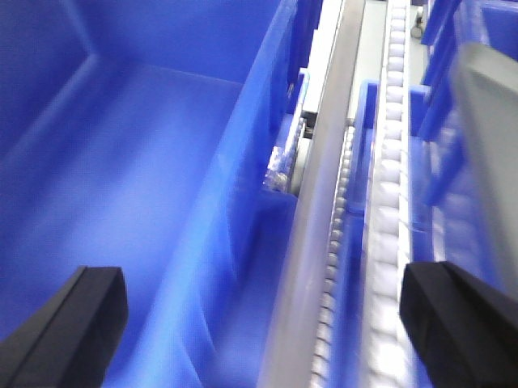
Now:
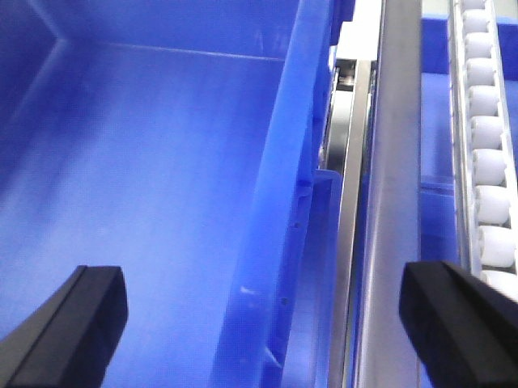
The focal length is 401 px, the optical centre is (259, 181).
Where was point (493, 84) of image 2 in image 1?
[400, 139]
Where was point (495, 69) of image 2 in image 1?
[403, 129]
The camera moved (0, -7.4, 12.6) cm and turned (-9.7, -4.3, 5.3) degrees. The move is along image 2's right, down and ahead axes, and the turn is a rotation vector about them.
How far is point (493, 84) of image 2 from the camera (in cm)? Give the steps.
Same point in image 1: (400, 139)
Lens distortion: small
With the camera's turn undone = (400, 139) rotated by (9.7, 4.3, -5.3) degrees = (433, 51)
Parallax in x = 433 - 493 = -60 px
Pixels from centre = 433 - 259 = 174 px
Depth = (focal length * move right - pixels from centre * move ahead) / parallax = (401 * 0 - 174 * 12.6) / (-60) = (0 - 2192.4) / (-60) = -2192.4 / (-60) = 36.5 cm
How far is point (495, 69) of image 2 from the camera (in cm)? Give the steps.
Same point in image 1: (403, 129)
Lens distortion: small
With the camera's turn undone = (403, 129) rotated by (9.7, 4.3, -5.3) degrees = (436, 39)
Parallax in x = 436 - 495 = -59 px
Pixels from centre = 436 - 259 = 177 px
Depth = (focal length * move right - pixels from centre * move ahead) / parallax = (401 * 0 - 177 * 12.6) / (-59) = (0 - 2230.2) / (-59) = -2230.2 / (-59) = 37.8 cm
